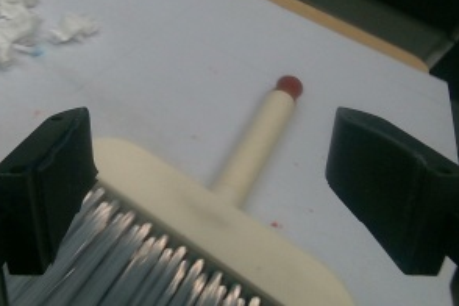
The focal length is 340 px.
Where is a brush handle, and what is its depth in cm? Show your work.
Pixel: (249, 156)
Endpoints: (246, 132), (273, 147)
Apparent size = sqrt((273 - 246)^2 + (147 - 132)^2) = 31 px
Actual size: about 2.2 cm
Distance = focal length * actual size / apparent size = 340 * 2.2 / 31 = 24.1 cm
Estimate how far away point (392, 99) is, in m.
0.332
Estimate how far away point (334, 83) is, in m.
0.325
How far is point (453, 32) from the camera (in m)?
1.391
